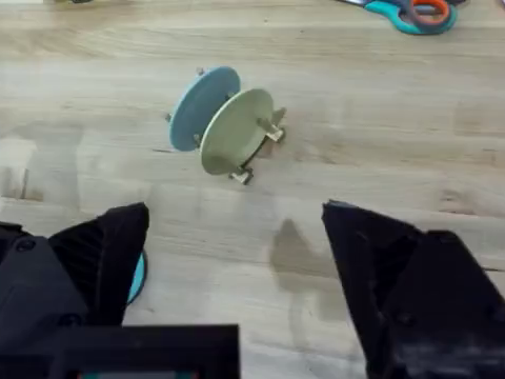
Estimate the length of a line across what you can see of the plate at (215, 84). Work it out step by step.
True span: about 10.6 cm
Edge pixels: (172, 145), (229, 67)
Span in the image = sqrt((229 - 172)^2 + (145 - 67)^2) = 97 px
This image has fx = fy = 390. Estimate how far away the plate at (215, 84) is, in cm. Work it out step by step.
Distance = focal length * true span / span in the image = 390 * 10.6 / 97 = 42.6 cm
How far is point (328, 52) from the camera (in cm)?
50.0
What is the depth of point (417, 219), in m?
0.443
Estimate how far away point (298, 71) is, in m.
0.505
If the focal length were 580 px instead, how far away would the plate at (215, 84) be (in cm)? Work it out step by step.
Distance = focal length * true span / span in the image = 580 * 10.6 / 97 = 63.4 cm
